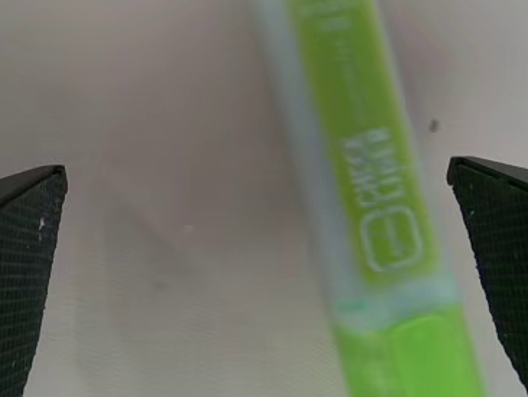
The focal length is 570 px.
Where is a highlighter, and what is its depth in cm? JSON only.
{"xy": [357, 178], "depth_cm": 11.5}
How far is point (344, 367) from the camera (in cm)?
11.6
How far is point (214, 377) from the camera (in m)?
0.112
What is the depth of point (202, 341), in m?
0.113
